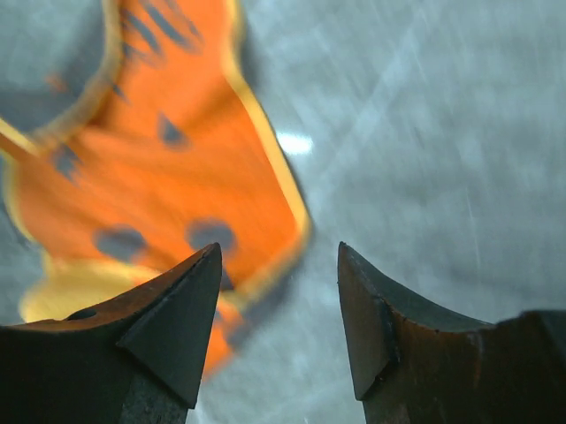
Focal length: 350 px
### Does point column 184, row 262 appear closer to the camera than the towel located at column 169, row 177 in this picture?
Yes

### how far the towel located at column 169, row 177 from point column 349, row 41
17 cm

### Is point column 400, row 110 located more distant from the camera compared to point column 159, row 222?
No

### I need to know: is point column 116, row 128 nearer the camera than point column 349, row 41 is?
No

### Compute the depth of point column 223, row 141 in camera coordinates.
26 cm

